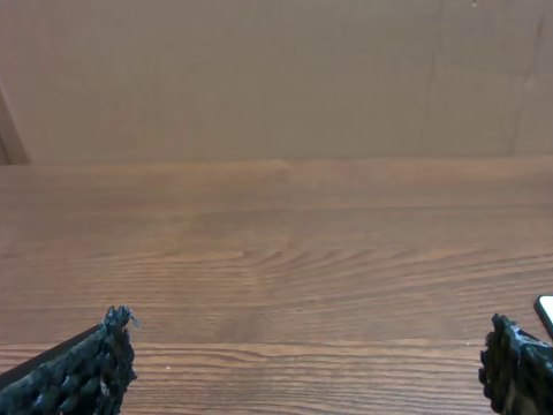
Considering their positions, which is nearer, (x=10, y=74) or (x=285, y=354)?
(x=285, y=354)

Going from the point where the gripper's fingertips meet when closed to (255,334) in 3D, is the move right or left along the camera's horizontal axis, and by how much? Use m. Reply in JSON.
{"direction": "left", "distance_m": 0.026}

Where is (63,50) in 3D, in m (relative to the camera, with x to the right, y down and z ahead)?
(-0.316, -0.236, 0.589)

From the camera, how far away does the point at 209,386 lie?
274mm

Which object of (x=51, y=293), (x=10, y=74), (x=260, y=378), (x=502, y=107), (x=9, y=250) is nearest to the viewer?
(x=260, y=378)

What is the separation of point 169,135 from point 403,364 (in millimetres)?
511

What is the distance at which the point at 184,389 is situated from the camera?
0.275 meters

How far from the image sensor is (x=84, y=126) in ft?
2.121

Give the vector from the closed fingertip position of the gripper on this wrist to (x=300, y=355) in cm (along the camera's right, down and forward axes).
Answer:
(1.0, 8.0, 19.3)

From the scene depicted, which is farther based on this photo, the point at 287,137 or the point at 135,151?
the point at 135,151

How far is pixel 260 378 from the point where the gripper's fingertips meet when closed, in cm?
20.2

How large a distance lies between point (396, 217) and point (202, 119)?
1.147ft

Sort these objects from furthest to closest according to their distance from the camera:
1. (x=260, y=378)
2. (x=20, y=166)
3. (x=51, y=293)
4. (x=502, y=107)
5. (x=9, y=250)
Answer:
(x=20, y=166) > (x=502, y=107) > (x=9, y=250) > (x=51, y=293) > (x=260, y=378)

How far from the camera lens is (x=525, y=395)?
0.248ft

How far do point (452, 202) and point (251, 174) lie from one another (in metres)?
0.294

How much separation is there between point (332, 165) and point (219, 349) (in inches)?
14.36

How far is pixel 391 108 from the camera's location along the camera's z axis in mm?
569

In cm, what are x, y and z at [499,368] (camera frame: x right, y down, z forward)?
(5.5, 4.0, 8.6)

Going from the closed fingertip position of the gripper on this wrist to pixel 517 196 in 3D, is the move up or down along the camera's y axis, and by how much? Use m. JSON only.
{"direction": "up", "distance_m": 0.048}

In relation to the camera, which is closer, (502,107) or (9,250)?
(9,250)

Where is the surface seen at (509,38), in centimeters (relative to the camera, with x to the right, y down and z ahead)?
(33.3, -24.2, 50.1)

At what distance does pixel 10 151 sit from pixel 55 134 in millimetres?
99

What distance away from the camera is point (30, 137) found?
2.195 feet

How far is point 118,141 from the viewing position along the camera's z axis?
65.2 cm

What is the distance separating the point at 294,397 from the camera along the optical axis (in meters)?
0.259

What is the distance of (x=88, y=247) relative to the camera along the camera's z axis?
1.469ft
